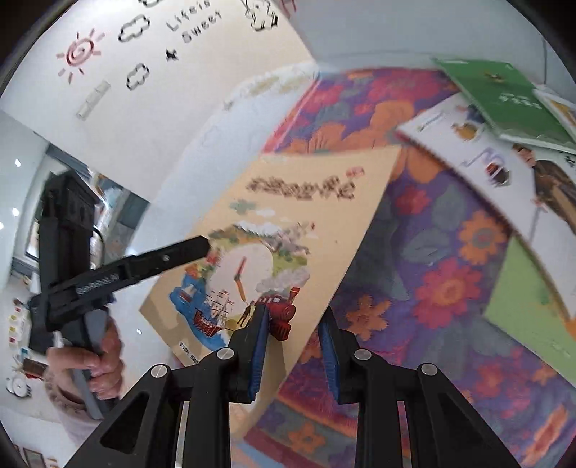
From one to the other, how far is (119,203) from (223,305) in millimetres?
1510

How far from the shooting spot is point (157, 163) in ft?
3.722

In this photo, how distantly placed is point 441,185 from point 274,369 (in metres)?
0.182

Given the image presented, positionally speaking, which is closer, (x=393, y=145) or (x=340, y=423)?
(x=340, y=423)

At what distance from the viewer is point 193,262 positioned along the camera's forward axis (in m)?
0.182

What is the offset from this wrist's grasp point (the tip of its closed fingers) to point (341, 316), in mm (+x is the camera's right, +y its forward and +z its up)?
(36, 22, -7)

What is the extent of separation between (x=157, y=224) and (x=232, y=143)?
22.6cm

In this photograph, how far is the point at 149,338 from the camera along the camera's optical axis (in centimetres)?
28.9

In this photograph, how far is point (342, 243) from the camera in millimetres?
125

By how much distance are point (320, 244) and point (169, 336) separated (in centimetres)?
15.0

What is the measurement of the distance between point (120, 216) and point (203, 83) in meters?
1.060

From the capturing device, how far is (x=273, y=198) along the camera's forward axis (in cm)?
17.8

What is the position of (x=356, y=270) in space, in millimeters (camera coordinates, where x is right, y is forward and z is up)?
(49, 158, -12)

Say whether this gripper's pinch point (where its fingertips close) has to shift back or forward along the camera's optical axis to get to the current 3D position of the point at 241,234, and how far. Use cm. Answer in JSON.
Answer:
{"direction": "forward", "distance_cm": 4.3}

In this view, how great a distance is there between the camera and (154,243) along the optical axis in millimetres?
380

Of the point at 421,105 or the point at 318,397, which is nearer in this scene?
the point at 318,397

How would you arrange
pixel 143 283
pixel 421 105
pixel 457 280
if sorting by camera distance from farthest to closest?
pixel 143 283, pixel 421 105, pixel 457 280

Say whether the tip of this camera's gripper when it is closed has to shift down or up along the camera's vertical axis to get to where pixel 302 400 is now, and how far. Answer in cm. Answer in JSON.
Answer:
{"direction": "down", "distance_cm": 7.5}

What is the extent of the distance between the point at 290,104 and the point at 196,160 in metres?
0.231

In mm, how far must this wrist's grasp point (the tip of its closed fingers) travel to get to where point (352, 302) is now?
49

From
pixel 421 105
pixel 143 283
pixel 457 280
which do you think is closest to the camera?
pixel 457 280

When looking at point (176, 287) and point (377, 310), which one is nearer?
point (377, 310)

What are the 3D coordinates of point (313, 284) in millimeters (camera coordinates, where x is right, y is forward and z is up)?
(13, 121, -16)

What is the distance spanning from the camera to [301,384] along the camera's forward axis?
5.87 inches

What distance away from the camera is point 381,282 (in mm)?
146

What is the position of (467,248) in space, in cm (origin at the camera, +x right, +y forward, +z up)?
(12.6, 12.1, 0.4)

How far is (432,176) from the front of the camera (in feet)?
0.489
